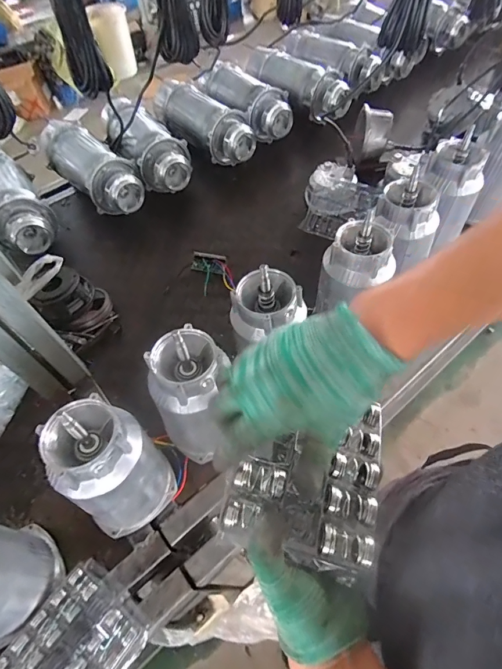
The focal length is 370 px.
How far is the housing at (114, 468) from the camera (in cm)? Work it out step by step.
Endpoints: (57, 410), (150, 522)
True span ≈ 20.2 cm
Span in the image = √((150 − 57)² + (522 − 410)²) = 146 px
Distance = focal length × true span ÷ span in the image = 370 × 20.2 ÷ 146 = 51.2 cm
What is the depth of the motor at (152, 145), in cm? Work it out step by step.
Endpoints: (114, 99), (184, 189)
True span ≈ 32.2 cm
Span in the image = √((184 − 114)² + (189 − 99)²) = 114 px
Distance = focal length × true span ÷ span in the image = 370 × 32.2 ÷ 114 = 104.5 cm
